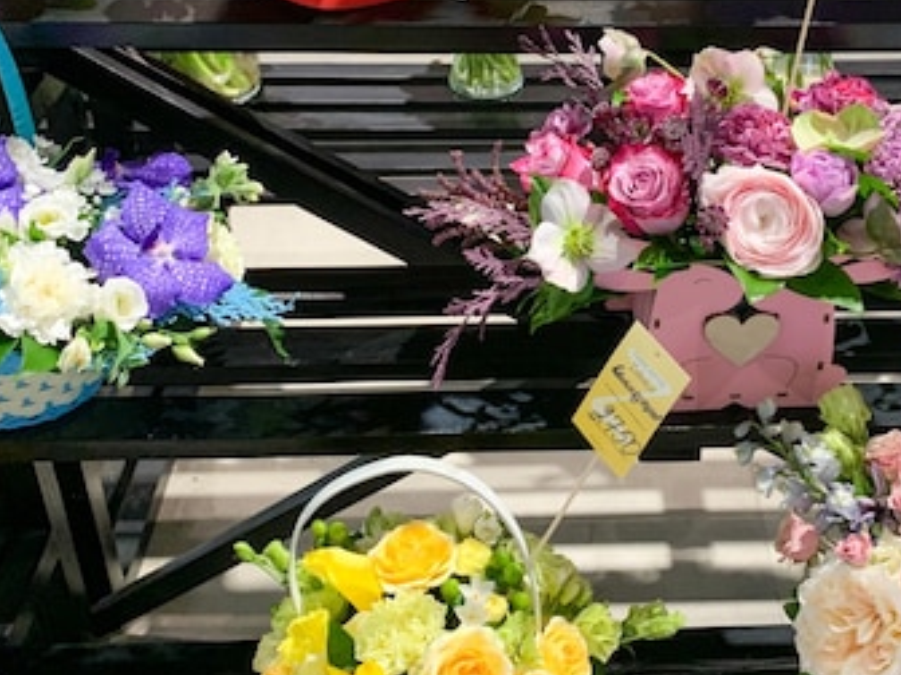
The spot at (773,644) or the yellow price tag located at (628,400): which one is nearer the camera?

That's the yellow price tag located at (628,400).

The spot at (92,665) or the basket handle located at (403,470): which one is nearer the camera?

That's the basket handle located at (403,470).

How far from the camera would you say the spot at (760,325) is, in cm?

The camera is 131.8 centimetres from the spot at (760,325).

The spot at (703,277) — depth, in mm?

I'd say 1294 millimetres.

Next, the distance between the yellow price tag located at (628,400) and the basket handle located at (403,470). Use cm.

Close to 14.7 centimetres.

